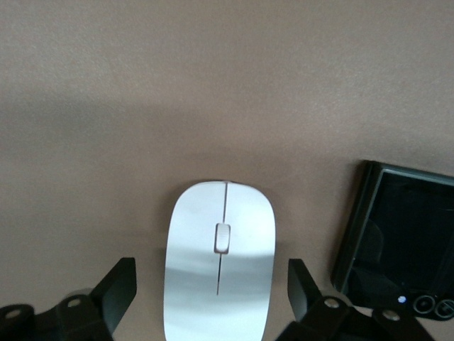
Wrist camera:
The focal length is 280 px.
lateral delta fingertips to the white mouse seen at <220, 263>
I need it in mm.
right: 6 mm
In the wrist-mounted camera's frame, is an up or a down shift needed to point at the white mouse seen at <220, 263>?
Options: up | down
up
